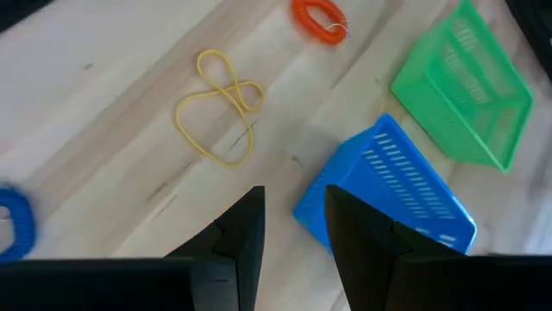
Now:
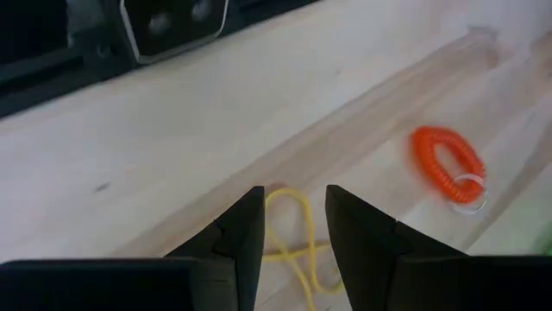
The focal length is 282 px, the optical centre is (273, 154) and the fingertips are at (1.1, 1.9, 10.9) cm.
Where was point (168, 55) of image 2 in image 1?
out of view
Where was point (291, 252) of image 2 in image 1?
[224, 88]
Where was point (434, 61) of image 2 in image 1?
out of view
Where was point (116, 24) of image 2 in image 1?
out of view
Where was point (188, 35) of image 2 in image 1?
out of view
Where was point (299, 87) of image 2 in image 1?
out of view
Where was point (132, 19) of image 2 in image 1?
out of view
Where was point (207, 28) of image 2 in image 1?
out of view
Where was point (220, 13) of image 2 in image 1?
out of view
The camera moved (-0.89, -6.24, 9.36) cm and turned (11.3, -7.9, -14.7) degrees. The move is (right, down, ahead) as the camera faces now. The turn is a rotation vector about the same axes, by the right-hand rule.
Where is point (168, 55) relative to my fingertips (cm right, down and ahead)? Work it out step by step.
Match in image 1: out of view, so can't triangulate
Depth by eye ≈ 12.8 cm
Right of the camera = (x − centre x) × depth ÷ focal length = (168 − 273) × 12.8 ÷ 282 = -4.8 cm
Down from the camera = (y − centre y) × depth ÷ focal length = (55 − 154) × 12.8 ÷ 282 = -4.5 cm
Offset = (right, down, depth) − fingertips = (-4.8, -4.5, 12.8) − (1.1, 1.9, 10.9) = (-5.9, -6.4, 1.9) cm
Between the fingers? no
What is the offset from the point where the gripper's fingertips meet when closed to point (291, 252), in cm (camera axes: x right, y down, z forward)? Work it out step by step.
Match in image 1: (224, 88)
Lens distortion: small
Without the rotation = (224, 88) rotated by (-11.3, 7.9, 14.7) degrees = (274, 140)
Shift in y = 140 − 252 = -112 px
Pixels from centre = 140 − 154 = -14 px
Depth = (focal length × move down − pixels from centre × move ahead) ÷ shift = (282 × (-6.24) − (-14) × 9.36) ÷ (-112) = (-1759.68 − (-131.04)) ÷ (-112) = -1628.64 ÷ (-112) = 14.5 cm
Right of the camera = (x − centre x) × depth ÷ focal length = (291 − 273) × 14.5 ÷ 282 = 0.9 cm
Down from the camera = (y − centre y) × depth ÷ focal length = (252 − 154) × 14.5 ÷ 282 = 5.0 cm
Offset = (right, down, depth) − fingertips = (0.9, 5.0, 14.5) − (1.1, 1.9, 10.9) = (-0.2, 3.1, 3.6) cm
Between the fingers? no
